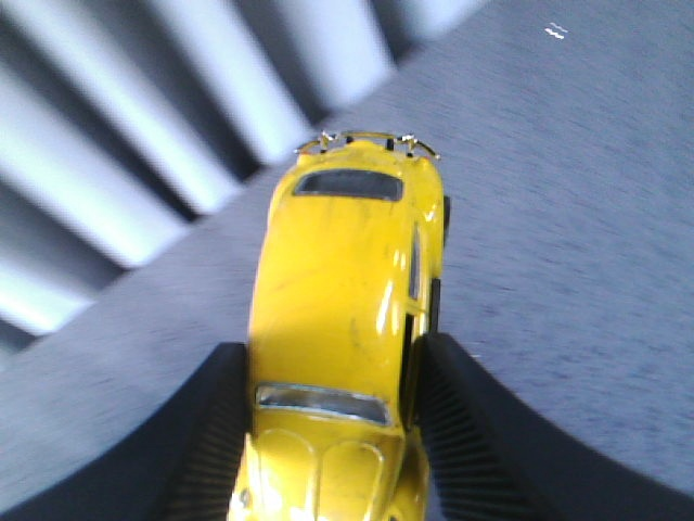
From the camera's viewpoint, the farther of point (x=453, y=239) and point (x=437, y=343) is point (x=453, y=239).
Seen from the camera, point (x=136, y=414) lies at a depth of 39 cm.
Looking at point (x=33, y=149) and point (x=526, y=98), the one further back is point (x=526, y=98).
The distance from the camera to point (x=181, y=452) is 8 cm.
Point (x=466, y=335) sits 34 cm from the camera.
